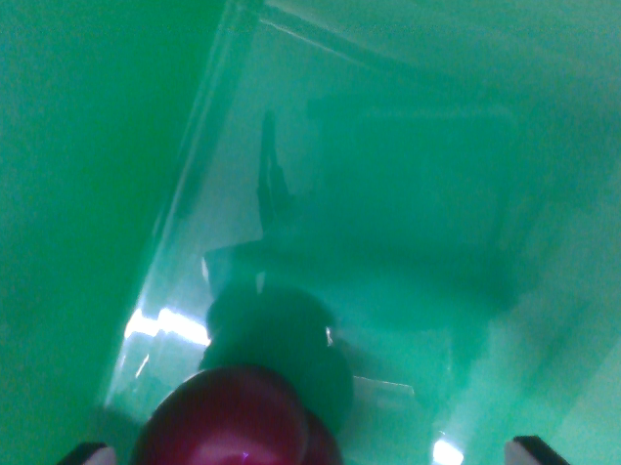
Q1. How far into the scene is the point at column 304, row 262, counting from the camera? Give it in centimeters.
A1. 17.0 centimeters

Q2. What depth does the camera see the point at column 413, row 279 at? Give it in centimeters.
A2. 16.8 centimeters

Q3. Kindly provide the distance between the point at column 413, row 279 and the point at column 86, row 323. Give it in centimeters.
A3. 8.9 centimeters

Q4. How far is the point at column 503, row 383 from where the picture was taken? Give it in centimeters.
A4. 16.9 centimeters

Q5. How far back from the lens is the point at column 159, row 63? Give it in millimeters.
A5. 142 millimeters

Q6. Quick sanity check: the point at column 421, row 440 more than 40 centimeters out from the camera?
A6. nope

